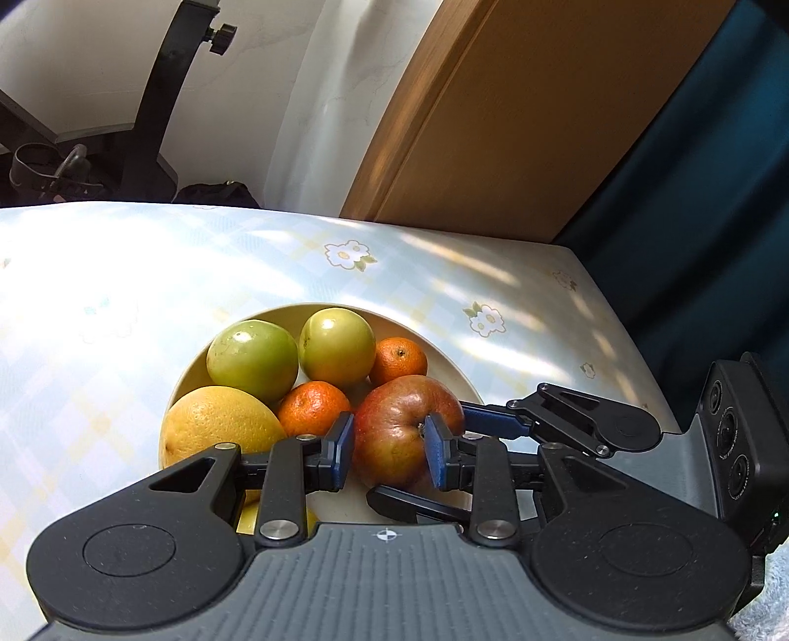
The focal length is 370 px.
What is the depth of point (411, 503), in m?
0.157
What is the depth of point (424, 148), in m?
0.325
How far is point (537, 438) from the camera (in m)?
0.194
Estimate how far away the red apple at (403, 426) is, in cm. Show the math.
Actual size ~ 6.1 cm
Edge pixels: (359, 474), (442, 384)
Apparent size = sqrt((442 - 359)**2 + (474 - 384)**2) = 122 px
Distance from the camera = focal length * actual size / apparent size = 370 * 6.1 / 122 = 18.5 cm
